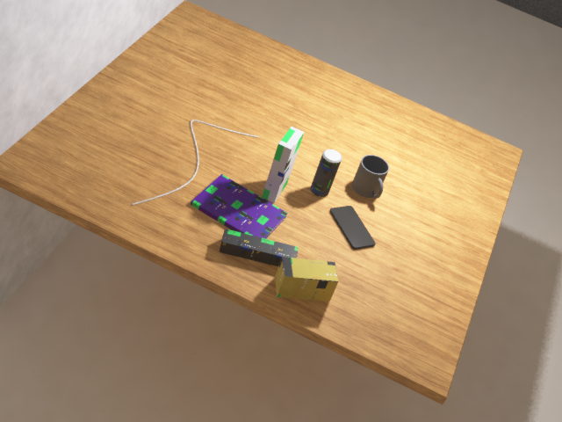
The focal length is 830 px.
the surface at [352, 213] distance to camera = 2.23 meters
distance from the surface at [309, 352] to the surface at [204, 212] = 0.77 meters
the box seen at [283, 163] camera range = 2.10 meters
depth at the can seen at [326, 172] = 2.19 meters
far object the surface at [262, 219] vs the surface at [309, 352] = the surface at [309, 352]
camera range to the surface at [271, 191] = 2.17 meters
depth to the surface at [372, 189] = 2.28 meters
